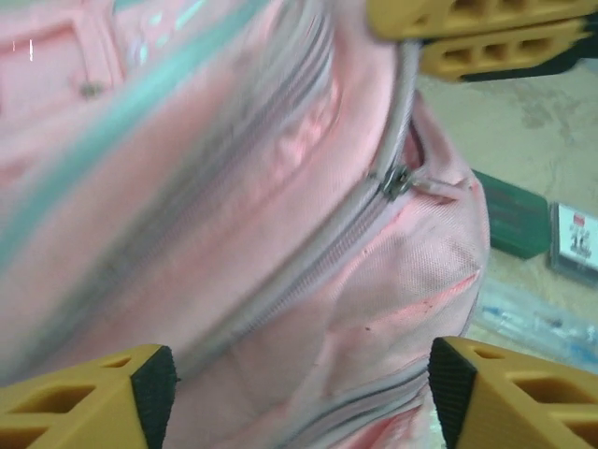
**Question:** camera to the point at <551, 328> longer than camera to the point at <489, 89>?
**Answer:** No.

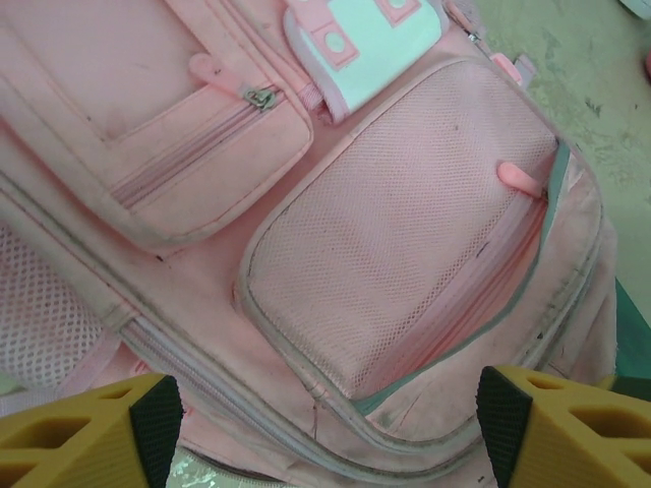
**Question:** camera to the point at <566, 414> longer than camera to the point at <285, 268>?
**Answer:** No.

